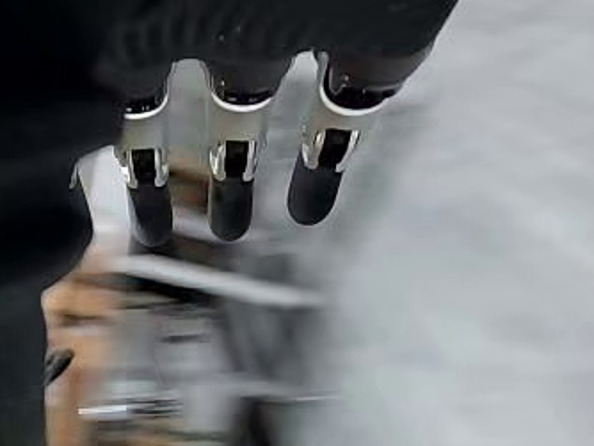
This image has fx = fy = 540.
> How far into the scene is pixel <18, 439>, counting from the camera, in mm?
Estimated at 62 mm.
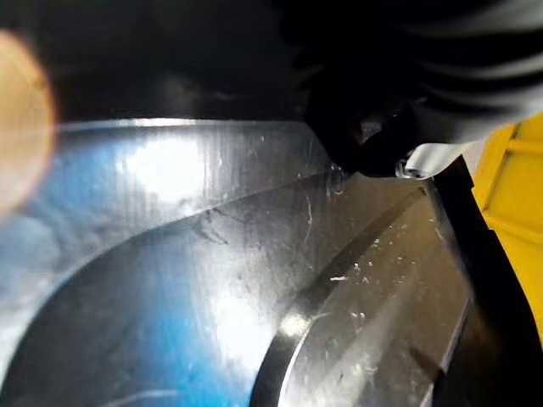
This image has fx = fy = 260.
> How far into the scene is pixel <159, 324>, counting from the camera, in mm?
Estimated at 103 mm.
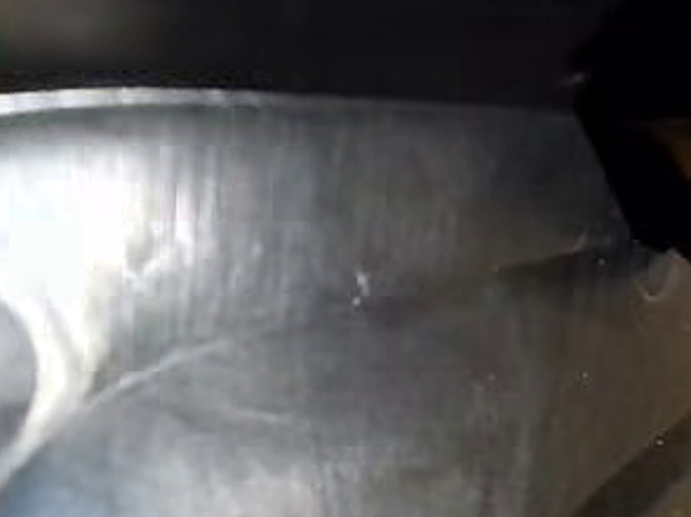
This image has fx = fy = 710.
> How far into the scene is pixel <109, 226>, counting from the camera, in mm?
Estimated at 80 mm.
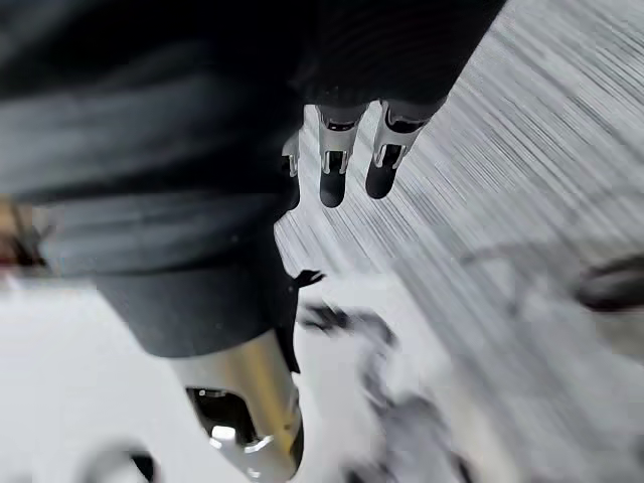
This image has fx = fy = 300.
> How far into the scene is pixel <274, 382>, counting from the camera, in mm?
Estimated at 75 mm.
